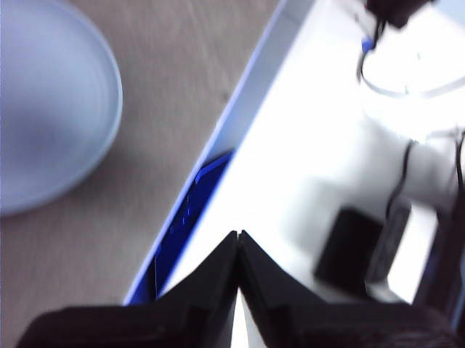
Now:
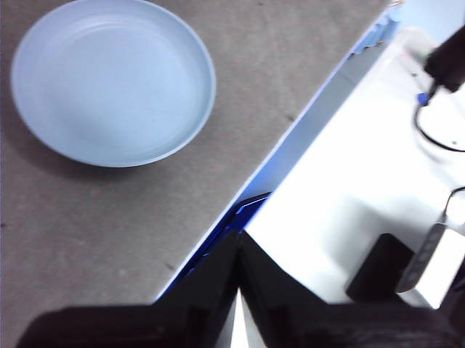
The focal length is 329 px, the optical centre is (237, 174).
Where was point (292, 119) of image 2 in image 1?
[227, 97]
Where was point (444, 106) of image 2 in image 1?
[391, 48]
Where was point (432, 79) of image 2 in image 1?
[375, 19]
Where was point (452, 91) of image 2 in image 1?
[398, 28]
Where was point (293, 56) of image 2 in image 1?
[214, 19]
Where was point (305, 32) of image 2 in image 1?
out of view
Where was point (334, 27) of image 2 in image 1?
out of view
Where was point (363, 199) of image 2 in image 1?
[318, 172]
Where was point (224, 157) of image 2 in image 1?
[155, 161]
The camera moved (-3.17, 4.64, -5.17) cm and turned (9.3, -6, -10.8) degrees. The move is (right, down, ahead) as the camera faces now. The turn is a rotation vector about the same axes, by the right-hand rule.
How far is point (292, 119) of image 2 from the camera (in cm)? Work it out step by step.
In image 1: (227, 97)
Lens distortion: small
With the camera's turn undone = (227, 97) rotated by (-9.3, 6, 10.8) degrees = (271, 154)
Shift in y = 154 - 119 = 35 px
Pixels from centre = 154 - 174 = -20 px
Depth = (focal length × move down - pixels from centre × move ahead) / shift = (329 × 4.64 - (-20) × (-5.17)) / 35 = (1526.56 - 103.4) / 35 = 1423.16 / 35 = 40.7 cm
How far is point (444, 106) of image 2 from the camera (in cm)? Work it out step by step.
In image 1: (391, 48)
Lens distortion: small
With the camera's turn undone = (391, 48) rotated by (-9.3, 6, 10.8) degrees = (444, 135)
Shift in y = 135 - 106 = 29 px
Pixels from centre = 135 - 174 = -39 px
Depth = (focal length × move down - pixels from centre × move ahead) / shift = (329 × 4.64 - (-39) × (-5.17)) / 29 = (1526.56 - 201.63) / 29 = 1324.93 / 29 = 45.7 cm
